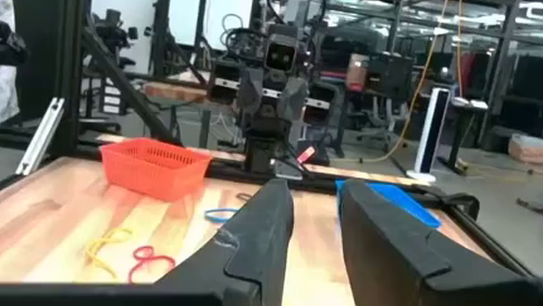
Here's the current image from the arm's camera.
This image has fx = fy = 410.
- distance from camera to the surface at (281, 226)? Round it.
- 8 centimeters
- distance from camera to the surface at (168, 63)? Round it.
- 267 centimeters
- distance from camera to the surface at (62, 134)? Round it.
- 75 centimeters
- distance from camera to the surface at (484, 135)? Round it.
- 466 centimeters
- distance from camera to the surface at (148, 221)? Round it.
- 57 centimeters
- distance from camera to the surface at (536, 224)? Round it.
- 321 centimeters
